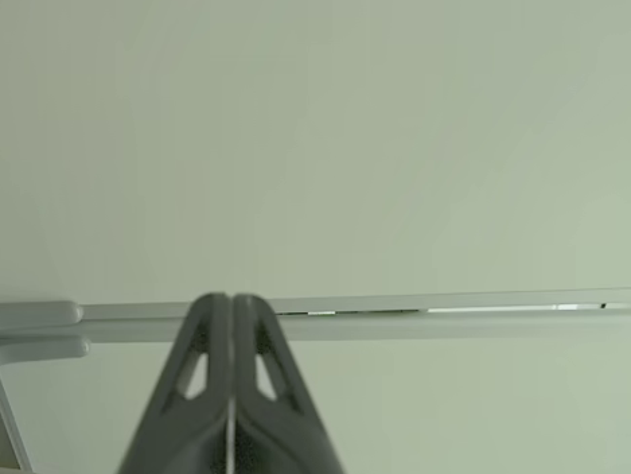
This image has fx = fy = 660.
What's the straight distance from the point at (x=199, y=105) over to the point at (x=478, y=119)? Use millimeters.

323 mm.

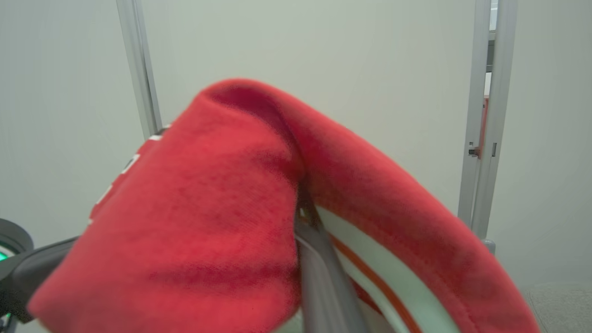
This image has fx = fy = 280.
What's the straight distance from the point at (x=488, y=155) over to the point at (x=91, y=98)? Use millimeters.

1066 mm.

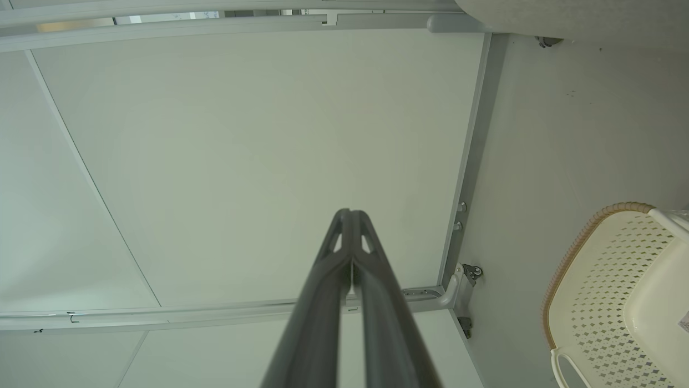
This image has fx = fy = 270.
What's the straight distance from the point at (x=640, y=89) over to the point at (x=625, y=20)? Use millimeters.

374 mm.

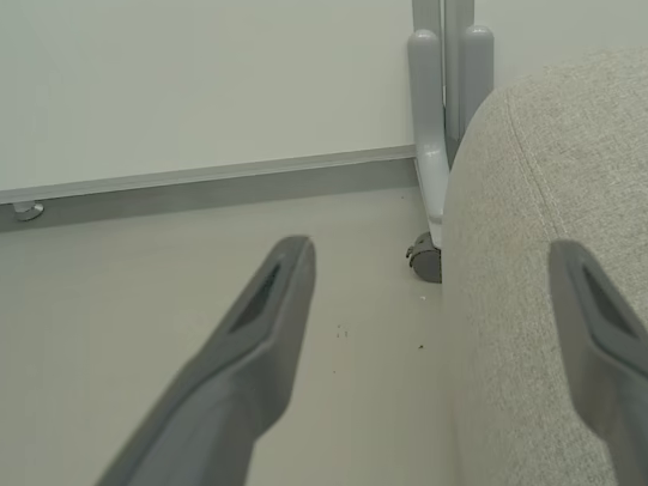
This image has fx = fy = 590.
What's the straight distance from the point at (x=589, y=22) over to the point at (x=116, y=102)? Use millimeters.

593 mm.

